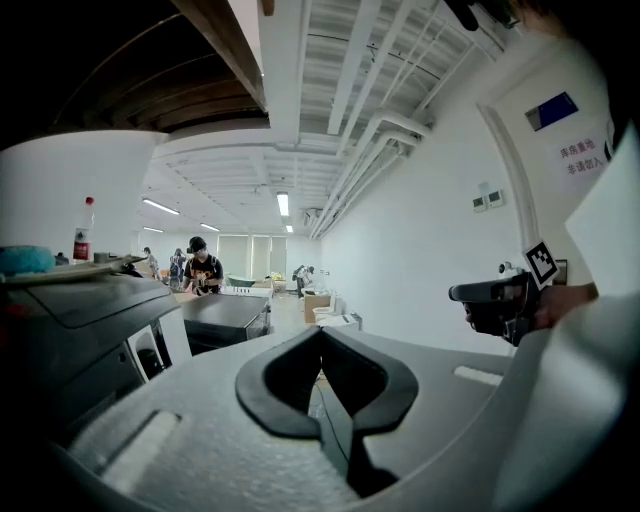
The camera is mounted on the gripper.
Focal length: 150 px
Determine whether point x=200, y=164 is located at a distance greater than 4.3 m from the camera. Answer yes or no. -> No
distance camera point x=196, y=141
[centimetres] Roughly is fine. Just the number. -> 114
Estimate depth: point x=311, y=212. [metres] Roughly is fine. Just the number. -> 4.05
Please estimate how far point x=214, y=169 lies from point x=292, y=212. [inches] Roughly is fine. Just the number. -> 95
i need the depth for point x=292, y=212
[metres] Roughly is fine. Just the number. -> 4.26
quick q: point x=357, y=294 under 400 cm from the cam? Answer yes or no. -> Yes
